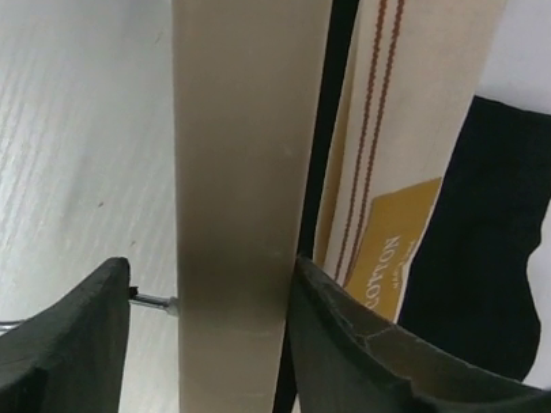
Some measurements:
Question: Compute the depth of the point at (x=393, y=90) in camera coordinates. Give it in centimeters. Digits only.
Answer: 12.3

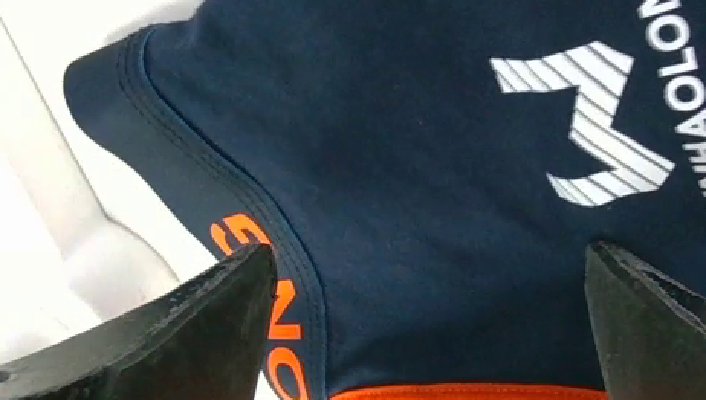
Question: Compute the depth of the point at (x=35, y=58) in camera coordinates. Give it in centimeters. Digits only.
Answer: 18.2

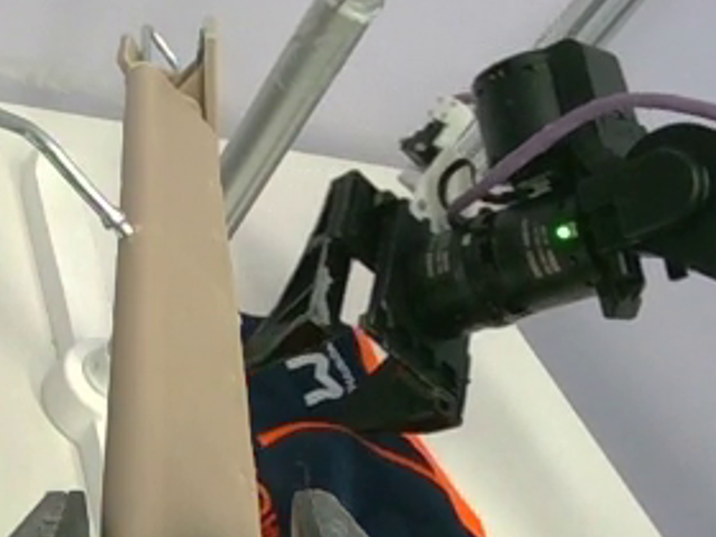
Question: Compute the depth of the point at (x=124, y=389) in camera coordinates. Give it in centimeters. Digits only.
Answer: 16.4

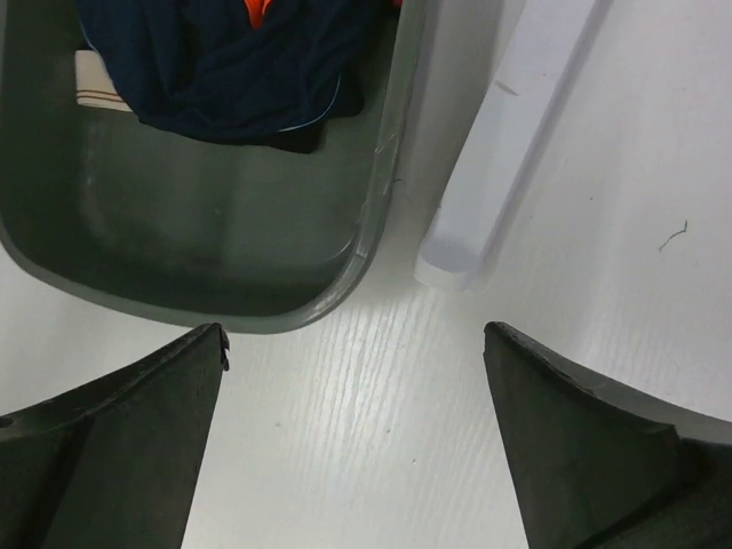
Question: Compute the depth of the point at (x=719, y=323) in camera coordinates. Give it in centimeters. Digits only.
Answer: 22.0

